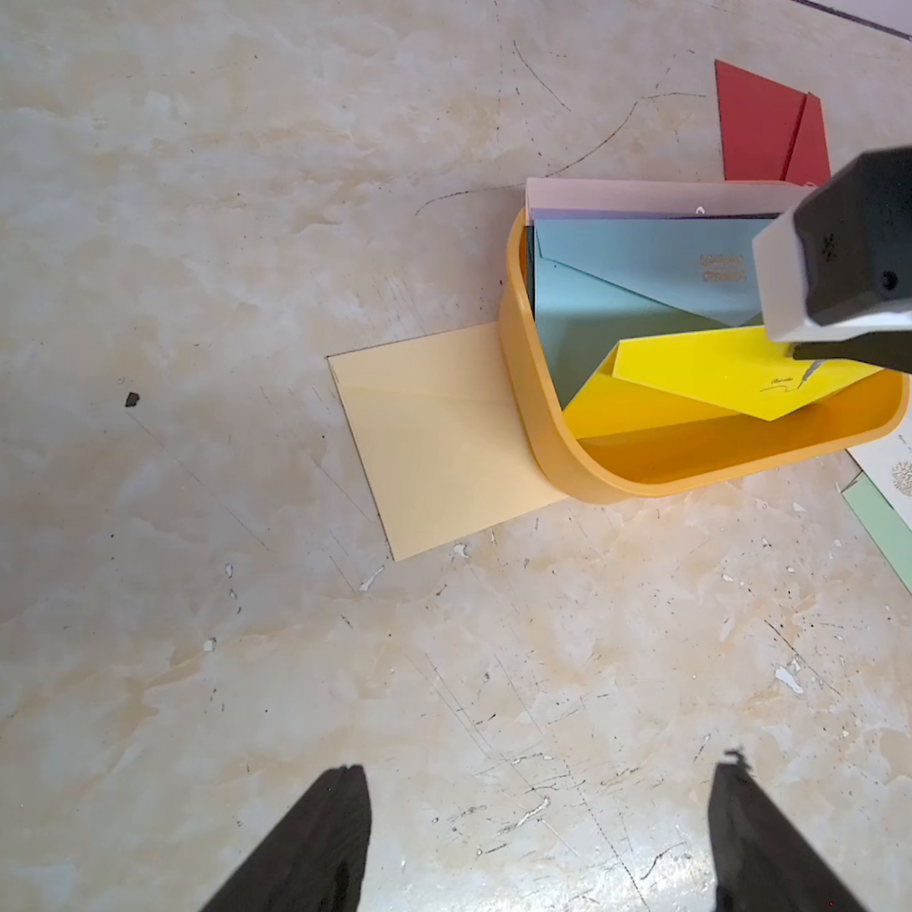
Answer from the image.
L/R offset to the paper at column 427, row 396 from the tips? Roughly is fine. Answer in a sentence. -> Measured left/right from the fingertips, the paper at column 427, row 396 sits 5 cm left.
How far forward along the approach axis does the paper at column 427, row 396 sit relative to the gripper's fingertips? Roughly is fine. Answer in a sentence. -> The along-axis distance from the fingertips to the paper at column 427, row 396 works out to 24 cm.
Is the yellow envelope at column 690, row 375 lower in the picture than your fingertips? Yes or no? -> No.
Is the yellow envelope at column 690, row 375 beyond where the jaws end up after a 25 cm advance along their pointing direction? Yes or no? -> no
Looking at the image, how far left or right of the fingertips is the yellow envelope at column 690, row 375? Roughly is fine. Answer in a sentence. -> To line the gripper up with the yellow envelope at column 690, row 375, it needs to move 7 cm right.
